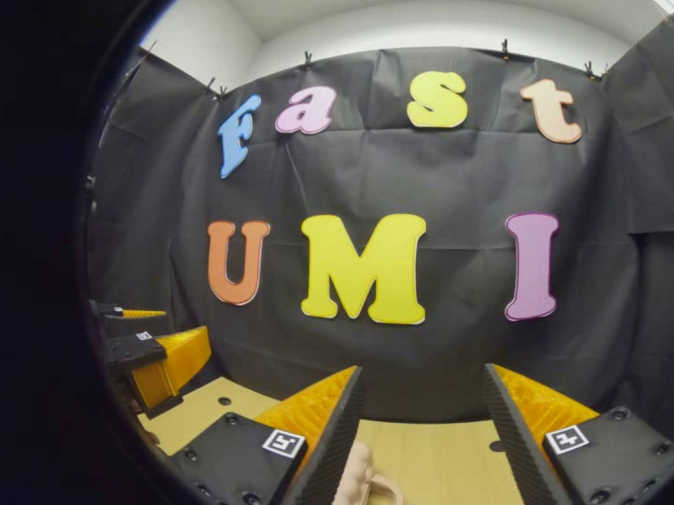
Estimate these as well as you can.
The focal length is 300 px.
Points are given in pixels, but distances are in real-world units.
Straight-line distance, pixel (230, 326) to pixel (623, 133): 1681 millimeters.
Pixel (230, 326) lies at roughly 1064 millimeters from the camera.
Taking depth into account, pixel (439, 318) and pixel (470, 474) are 501 millimeters apart.
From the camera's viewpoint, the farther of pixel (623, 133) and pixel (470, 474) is pixel (623, 133).
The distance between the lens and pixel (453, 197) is 746 millimeters.
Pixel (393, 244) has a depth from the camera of 796 millimeters.
